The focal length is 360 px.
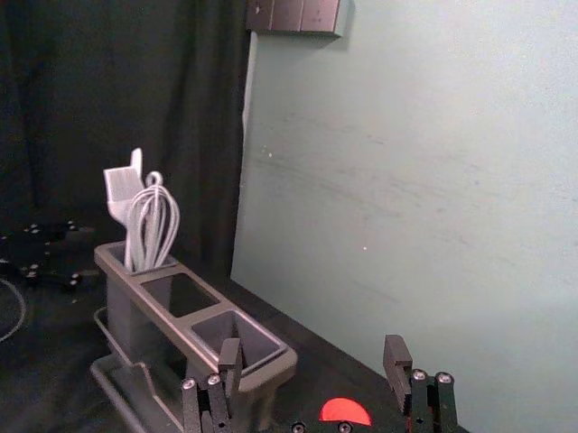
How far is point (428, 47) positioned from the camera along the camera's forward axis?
2.158ft

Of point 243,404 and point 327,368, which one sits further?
point 327,368

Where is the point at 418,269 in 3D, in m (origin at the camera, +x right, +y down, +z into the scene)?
(0.271, 0.108, 0.740)

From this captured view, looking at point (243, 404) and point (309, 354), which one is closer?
point (243, 404)

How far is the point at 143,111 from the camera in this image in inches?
33.51

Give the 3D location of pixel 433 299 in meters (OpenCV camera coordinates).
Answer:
(0.298, 0.168, 0.730)

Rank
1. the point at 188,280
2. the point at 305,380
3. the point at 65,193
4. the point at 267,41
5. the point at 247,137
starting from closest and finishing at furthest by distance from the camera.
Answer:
the point at 188,280 → the point at 305,380 → the point at 65,193 → the point at 267,41 → the point at 247,137

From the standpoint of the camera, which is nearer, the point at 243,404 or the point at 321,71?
the point at 243,404

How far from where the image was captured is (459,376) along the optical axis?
28.37 inches

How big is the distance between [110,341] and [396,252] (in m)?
0.577

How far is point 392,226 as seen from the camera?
2.496 feet

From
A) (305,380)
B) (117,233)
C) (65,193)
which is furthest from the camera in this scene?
(65,193)

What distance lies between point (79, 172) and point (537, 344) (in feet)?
3.284

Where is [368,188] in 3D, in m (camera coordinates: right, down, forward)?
(0.175, -0.063, 0.783)

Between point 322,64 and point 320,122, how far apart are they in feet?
0.417

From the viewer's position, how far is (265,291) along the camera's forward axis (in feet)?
3.388

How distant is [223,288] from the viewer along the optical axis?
640 millimetres

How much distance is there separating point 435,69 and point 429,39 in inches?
2.28

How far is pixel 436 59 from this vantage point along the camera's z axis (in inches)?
25.69

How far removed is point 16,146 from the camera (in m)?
0.710

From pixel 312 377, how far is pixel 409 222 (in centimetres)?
40.0

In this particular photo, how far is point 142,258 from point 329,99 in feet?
1.980

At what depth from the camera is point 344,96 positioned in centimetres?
78.2
